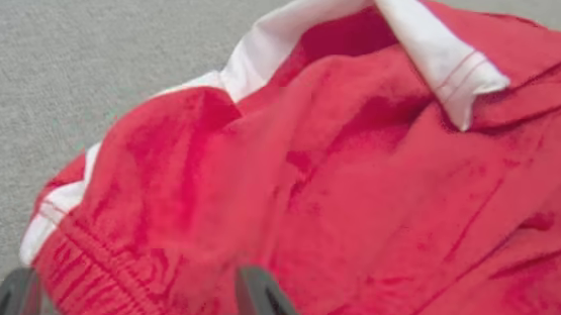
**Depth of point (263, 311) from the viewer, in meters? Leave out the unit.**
0.090

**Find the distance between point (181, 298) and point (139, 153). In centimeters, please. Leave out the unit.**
4.5

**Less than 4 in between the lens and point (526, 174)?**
nope

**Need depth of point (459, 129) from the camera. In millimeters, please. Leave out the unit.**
205

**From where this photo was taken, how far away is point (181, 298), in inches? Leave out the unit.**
4.4

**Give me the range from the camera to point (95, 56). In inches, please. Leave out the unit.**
9.4

